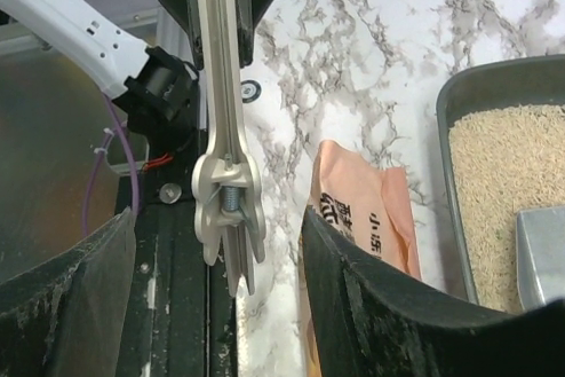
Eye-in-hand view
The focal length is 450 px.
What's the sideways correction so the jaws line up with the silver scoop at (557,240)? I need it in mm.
right 314

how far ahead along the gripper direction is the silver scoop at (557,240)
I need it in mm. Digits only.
135

